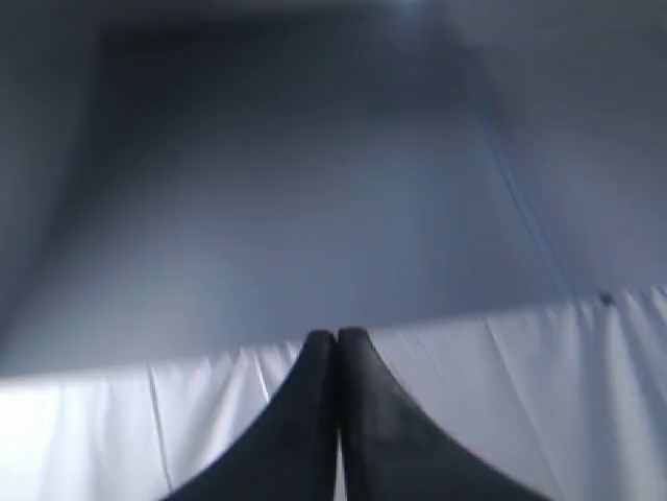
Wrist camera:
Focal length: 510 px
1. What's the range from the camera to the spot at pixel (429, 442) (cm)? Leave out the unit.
7.2
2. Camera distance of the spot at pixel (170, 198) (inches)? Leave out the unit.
30.5
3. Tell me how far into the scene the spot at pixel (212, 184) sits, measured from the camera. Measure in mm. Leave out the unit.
787
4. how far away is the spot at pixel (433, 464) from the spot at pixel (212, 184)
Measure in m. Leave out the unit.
0.754
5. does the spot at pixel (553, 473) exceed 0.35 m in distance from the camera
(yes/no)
Yes
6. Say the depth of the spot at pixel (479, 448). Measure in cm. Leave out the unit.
52.7
